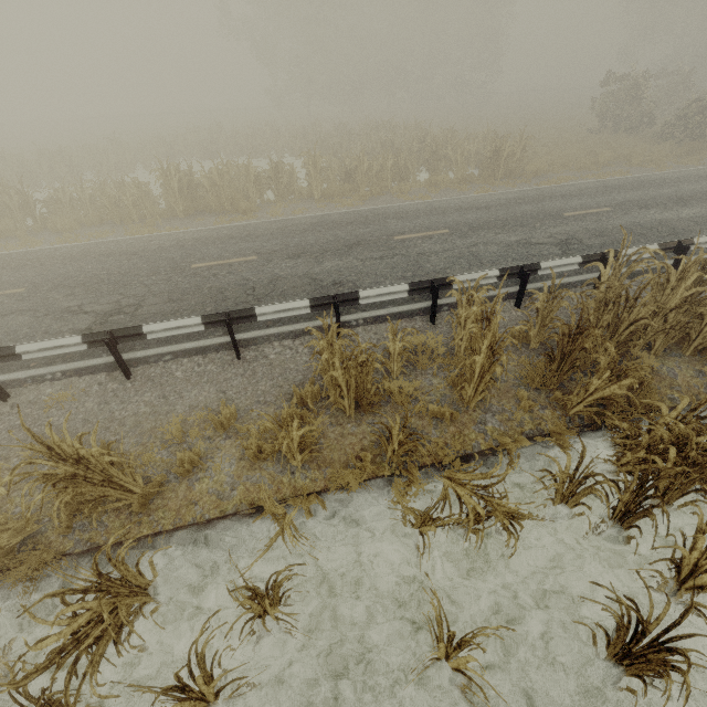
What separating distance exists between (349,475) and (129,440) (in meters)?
3.48

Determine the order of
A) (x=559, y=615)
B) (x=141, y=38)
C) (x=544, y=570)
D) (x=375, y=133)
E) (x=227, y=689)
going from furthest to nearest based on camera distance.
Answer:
(x=141, y=38) > (x=375, y=133) > (x=544, y=570) > (x=559, y=615) > (x=227, y=689)

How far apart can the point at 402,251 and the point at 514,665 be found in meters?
8.71

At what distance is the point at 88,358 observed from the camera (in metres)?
6.86

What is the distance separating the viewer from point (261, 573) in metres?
4.57

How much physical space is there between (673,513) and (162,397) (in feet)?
26.3

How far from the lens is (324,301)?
684 cm

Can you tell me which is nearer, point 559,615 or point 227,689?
point 227,689

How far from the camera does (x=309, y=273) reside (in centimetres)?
909

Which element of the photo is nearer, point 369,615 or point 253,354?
point 369,615

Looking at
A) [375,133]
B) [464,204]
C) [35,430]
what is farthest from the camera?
[375,133]

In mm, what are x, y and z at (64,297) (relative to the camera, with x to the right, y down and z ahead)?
(-7048, -1361, 8625)

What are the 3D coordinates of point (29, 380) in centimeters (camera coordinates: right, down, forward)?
(-598, 50, 652)

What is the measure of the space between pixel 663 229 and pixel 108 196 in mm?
18624

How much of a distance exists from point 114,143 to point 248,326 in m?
24.3

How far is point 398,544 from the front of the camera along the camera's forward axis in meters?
4.79

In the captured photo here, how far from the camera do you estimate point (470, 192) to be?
49.4 feet

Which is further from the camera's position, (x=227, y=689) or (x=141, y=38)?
(x=141, y=38)

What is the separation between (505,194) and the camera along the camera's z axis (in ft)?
45.6

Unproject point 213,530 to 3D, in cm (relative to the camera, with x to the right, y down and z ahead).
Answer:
(-182, 231, 461)

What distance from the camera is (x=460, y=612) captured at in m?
4.22
